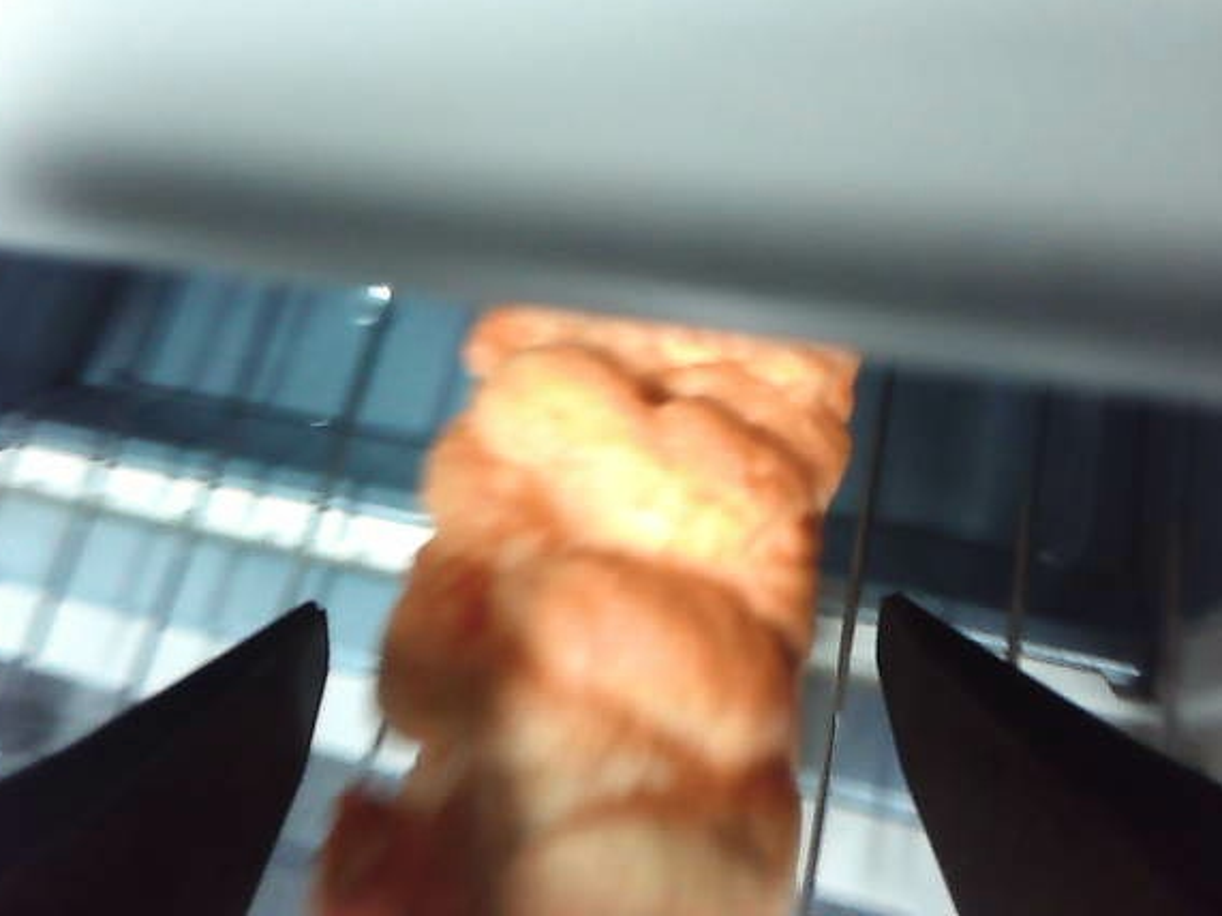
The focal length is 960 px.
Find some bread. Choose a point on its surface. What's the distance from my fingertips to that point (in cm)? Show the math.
Where the fingertips would meet: pixel (608, 631), depth ≈ 12.3 cm
Bread: pixel (617, 619), depth ≈ 10.4 cm
Forward = object depth - fingertip depth = 10.4 - 12.3 = -1.9 cm
Right of the fingertips ≈ 0.1 cm
Down from the fingertips ≈ -0.6 cm
Distance = √(forward² + right² + down²) = √((-1.9)² + 0.1² + (-0.6)²) = 2.0 cm
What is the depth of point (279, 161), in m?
0.105
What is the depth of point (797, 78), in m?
0.081
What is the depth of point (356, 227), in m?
0.110
